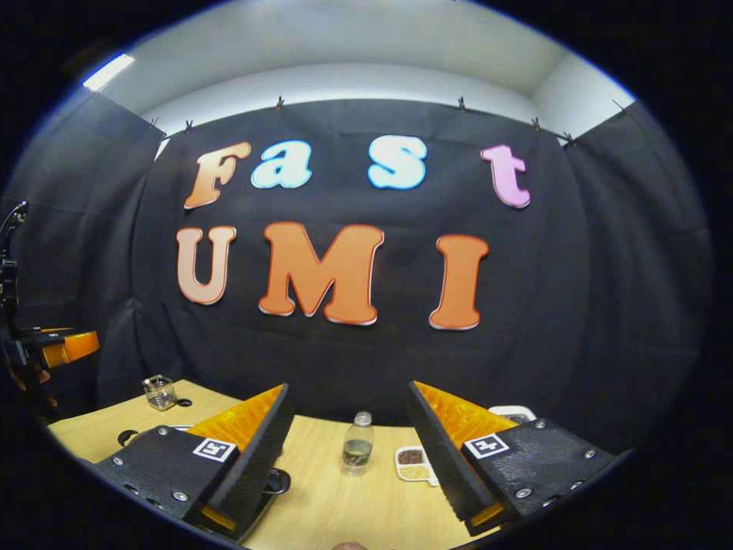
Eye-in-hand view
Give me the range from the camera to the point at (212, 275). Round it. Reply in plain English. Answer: Measured from the camera, the point at (212, 275) is 65 cm away.
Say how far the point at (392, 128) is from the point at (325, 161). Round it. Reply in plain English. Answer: The 3D distance between the point at (392, 128) and the point at (325, 161) comes to 25 cm.
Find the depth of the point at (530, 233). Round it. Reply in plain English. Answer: The depth of the point at (530, 233) is 58 cm.
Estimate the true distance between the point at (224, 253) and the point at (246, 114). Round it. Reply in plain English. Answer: distance from the point at (224, 253) to the point at (246, 114) is roughly 67 cm
